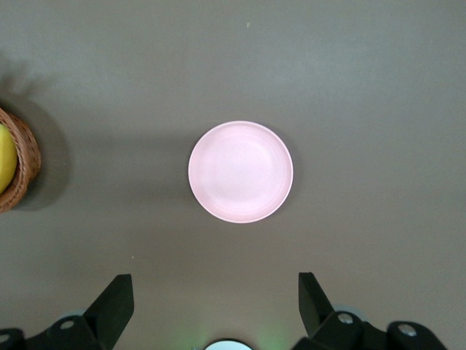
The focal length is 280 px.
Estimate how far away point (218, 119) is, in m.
0.53
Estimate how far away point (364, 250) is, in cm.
57.6
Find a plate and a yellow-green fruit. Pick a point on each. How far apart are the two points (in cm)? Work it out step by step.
Plate: at (240, 169), depth ≈ 54.7 cm
Yellow-green fruit: at (9, 156), depth ≈ 53.2 cm
Gap across the image ≈ 44.2 cm
Depth gap = 54.7 - 53.2 = 1.5 cm
Total distance = √(gap across the image² + depth gap²) = √(44.2² + 1.5²) = 44.2 cm
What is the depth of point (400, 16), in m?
0.46
